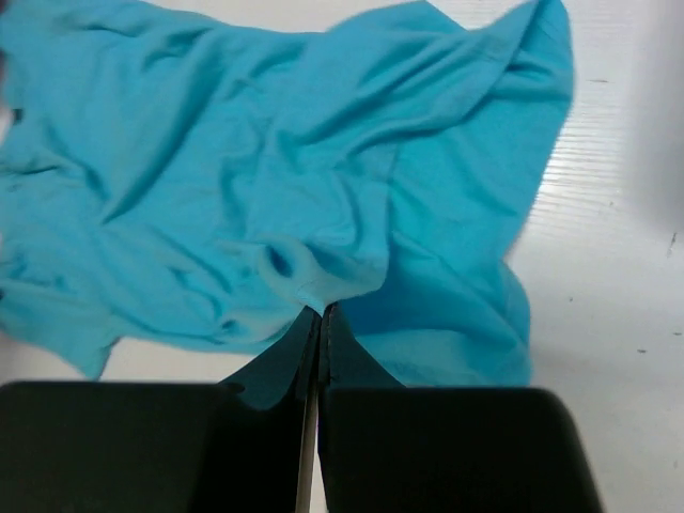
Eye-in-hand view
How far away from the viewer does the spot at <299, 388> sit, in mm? 77
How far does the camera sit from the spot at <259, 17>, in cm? 33.9
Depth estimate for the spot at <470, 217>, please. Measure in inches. 11.4
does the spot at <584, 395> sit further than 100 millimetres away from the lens Yes
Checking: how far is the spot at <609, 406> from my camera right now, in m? 0.272
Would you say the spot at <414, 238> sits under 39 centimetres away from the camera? Yes
